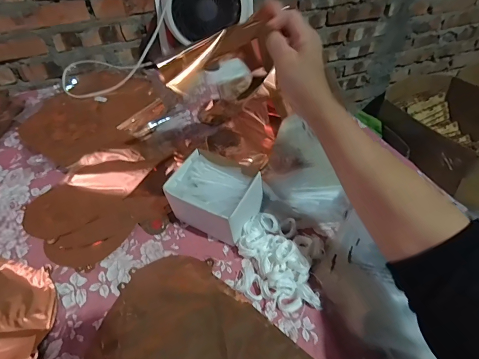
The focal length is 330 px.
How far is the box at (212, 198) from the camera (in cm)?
49.0
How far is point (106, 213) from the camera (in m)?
0.52
